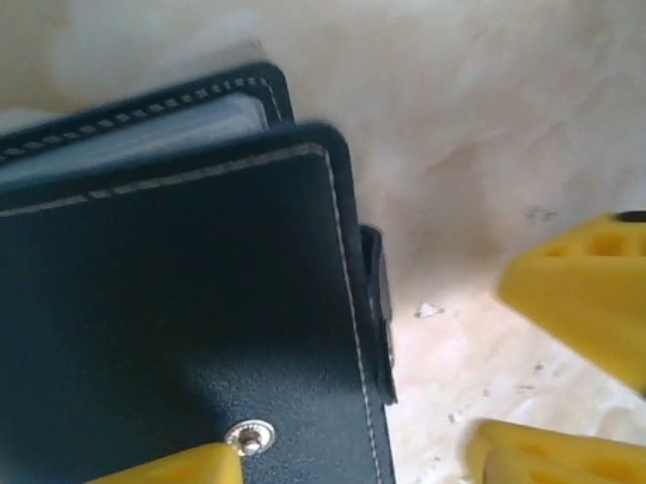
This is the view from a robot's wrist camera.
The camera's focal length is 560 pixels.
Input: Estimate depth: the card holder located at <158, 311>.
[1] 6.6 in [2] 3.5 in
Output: 2
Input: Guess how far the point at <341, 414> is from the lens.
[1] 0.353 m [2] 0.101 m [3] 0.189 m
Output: 2
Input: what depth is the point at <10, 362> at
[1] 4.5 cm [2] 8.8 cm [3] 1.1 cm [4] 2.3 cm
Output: 2
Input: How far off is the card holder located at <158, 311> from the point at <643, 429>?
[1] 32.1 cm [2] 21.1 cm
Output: 1
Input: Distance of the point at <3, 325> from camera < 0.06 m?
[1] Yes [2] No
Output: 2
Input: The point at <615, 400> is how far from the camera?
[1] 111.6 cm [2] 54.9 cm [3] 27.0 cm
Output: 3
